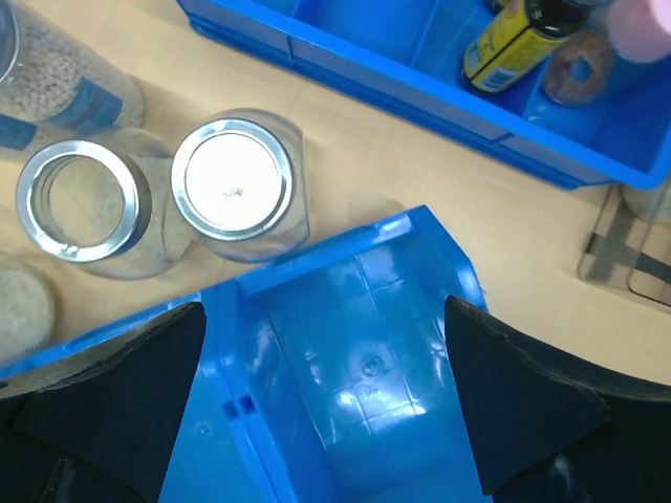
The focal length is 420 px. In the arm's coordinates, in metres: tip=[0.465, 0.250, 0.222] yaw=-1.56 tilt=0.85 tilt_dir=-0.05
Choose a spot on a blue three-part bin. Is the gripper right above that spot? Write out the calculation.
Blue three-part bin: at (322, 402)
Spot straight below the gripper: (317, 272)
Gap right in the picture ≈ 0.003 m
Gap up in the picture ≈ -0.110 m
Picture right, in the arm's axes = (cos(yaw), sin(yaw)) = (cos(-1.56), sin(-1.56)) = (0.011, -1.000)
Picture up, in the arm's axes = (-sin(yaw), cos(yaw)) = (1.000, 0.011)
Move = gap right · picture right + gap up · picture up = 0.003 · (0.011, -1.000) + (-0.110) · (1.000, 0.011) = (-0.110, -0.004) m
Goal = tip + move = (0.465, 0.250) + (-0.110, -0.004) = (0.355, 0.246) m
Distance to move = √((-0.110)² + (-0.004)²) = 0.110 m
Lined up (within 0.02 m)? 0.110 ≥ 0.02, so no
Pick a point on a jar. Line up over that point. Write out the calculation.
Jar: at (238, 172)
Spot straight below the gripper: (317, 272)
Gap right in the picture ≈ -0.043 m
Gap up in the picture ≈ 0.063 m
Picture right, in the arm's axes = (cos(yaw), sin(yaw)) = (cos(-1.56), sin(-1.56)) = (0.011, -1.000)
Picture up, in the arm's axes = (-sin(yaw), cos(yaw)) = (1.000, 0.011)
Move = gap right · picture right + gap up · picture up = -0.043 · (0.011, -1.000) + 0.063 · (1.000, 0.011) = (0.063, 0.044) m
Goal = tip + move = (0.465, 0.250) + (0.063, 0.044) = (0.528, 0.294) m
Distance to move = √(0.063² + 0.044²) = 0.077 m
Lined up already (within 0.02 m)? 0.077 ≥ 0.02, so no
